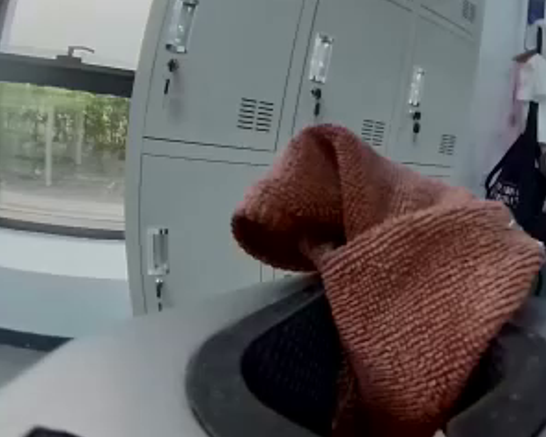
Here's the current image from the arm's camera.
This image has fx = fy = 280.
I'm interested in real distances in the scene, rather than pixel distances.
The distance from the point at 115,115 to the point at 521,63 is 80.7 in.
The distance from the point at 288,8 to the point at 194,76 is 8.9 in.
The distance from the point at 451,41 to the point at 425,249 is 32.1 in.
From the lens, the point at 288,8 is about 17.7 in away.
